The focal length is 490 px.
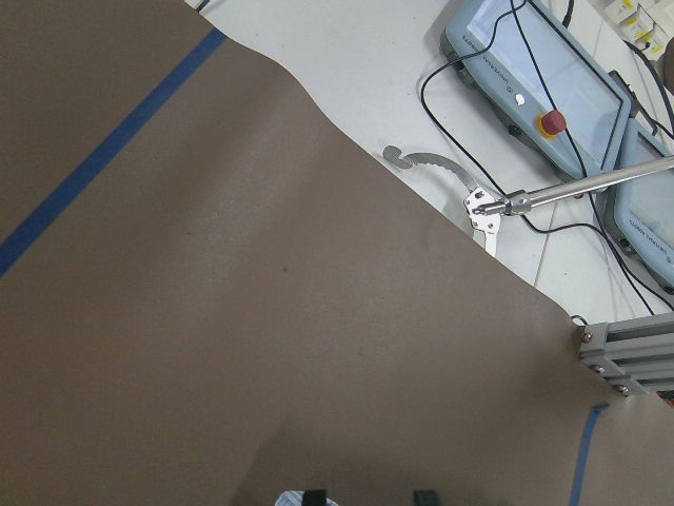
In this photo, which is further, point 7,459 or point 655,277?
point 655,277

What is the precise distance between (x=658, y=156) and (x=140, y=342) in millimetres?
801

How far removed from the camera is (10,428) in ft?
0.698

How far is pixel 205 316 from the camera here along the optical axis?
0.882ft

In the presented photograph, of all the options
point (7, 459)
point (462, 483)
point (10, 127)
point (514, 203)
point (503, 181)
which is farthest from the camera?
point (503, 181)

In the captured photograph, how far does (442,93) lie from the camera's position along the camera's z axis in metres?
0.588

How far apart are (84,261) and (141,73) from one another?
0.121 meters

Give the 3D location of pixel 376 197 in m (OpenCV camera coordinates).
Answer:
(0.028, -0.042, 0.353)

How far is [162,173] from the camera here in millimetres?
280

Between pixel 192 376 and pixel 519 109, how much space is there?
51.3 centimetres

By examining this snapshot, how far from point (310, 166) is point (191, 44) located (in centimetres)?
10.7

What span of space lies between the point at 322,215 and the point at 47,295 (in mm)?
164

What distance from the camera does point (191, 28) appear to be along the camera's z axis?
0.317 m

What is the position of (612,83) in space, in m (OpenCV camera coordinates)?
(0.408, -0.256, 0.725)

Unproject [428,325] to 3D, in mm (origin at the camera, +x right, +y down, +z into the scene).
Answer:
(63, 48, 342)

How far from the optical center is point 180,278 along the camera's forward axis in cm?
26.8

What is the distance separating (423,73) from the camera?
1.908ft

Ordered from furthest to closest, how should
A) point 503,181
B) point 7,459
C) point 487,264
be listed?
point 503,181 → point 487,264 → point 7,459

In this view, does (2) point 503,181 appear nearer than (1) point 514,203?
No

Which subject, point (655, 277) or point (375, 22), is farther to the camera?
point (655, 277)

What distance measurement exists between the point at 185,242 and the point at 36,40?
136 millimetres

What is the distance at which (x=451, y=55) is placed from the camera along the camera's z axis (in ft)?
1.982

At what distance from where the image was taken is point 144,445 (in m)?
0.237
